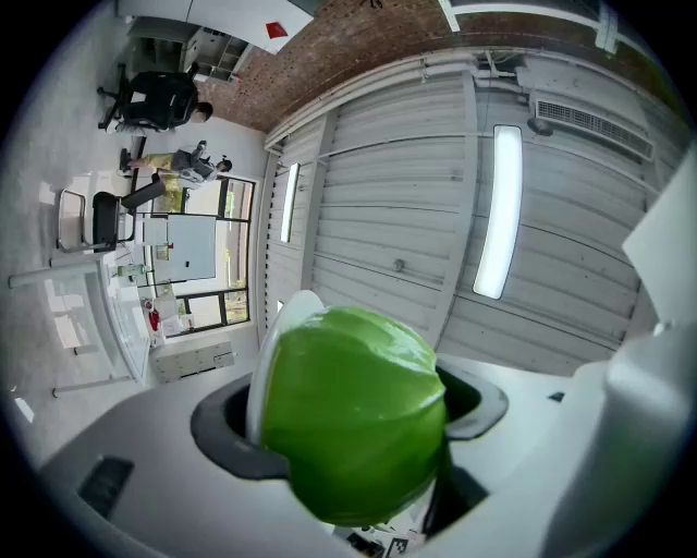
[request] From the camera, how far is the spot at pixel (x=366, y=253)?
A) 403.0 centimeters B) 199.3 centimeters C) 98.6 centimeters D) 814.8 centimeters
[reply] B
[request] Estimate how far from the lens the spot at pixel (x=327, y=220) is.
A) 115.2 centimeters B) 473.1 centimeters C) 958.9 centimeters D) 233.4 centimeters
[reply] D
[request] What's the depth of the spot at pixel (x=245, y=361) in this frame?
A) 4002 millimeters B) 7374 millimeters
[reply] A
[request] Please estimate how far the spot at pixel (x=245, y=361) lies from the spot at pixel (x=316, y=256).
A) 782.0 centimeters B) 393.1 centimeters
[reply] B
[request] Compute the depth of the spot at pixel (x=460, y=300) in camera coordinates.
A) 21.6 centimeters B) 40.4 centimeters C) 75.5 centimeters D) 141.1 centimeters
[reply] D
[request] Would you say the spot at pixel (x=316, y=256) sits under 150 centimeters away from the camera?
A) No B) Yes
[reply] A
